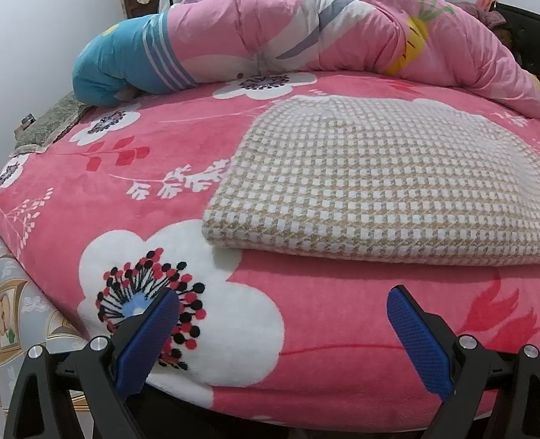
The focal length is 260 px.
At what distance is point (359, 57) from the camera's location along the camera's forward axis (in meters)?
0.55

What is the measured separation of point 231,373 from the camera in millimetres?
190

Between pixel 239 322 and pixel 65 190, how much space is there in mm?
415

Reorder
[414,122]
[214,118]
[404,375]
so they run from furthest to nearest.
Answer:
[214,118] > [414,122] > [404,375]

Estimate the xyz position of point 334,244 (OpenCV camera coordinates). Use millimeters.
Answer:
(51, 20, 203)

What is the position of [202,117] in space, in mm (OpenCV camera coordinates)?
(-136, -204, 482)

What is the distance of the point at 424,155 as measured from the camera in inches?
8.94

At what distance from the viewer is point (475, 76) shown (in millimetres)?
465

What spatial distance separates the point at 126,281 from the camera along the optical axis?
0.754 ft

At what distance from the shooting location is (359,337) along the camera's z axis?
7.08 inches

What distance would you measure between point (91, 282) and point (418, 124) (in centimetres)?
42.8

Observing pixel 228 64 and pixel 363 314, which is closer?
pixel 363 314

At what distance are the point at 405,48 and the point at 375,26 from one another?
0.297 feet

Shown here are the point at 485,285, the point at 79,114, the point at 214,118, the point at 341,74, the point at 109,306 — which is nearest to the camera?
the point at 485,285

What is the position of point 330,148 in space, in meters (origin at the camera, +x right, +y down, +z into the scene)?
(0.064, -0.075, 0.263)

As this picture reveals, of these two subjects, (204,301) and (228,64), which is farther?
(228,64)

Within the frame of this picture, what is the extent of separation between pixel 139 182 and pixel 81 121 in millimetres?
606

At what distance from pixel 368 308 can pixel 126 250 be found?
25.0 centimetres

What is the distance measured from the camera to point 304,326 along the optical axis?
19.3 centimetres

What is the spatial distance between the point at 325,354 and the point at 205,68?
665 mm

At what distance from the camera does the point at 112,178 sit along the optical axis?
0.37m

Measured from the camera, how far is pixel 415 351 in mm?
74

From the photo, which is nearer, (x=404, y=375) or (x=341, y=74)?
(x=404, y=375)
